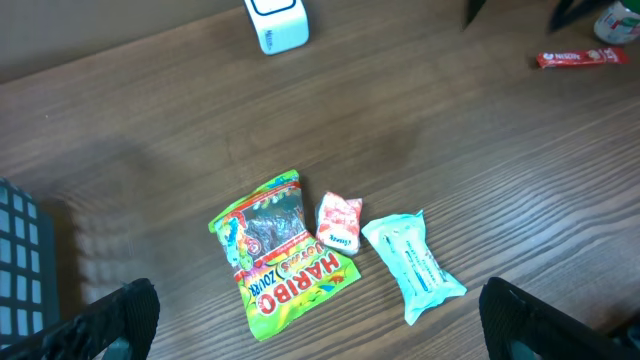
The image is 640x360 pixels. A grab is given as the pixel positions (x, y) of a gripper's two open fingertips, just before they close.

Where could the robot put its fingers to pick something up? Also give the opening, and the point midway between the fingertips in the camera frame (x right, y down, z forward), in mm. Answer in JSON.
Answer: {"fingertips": [[380, 276], [432, 251]], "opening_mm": 75, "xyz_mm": [107, 104, 406]}

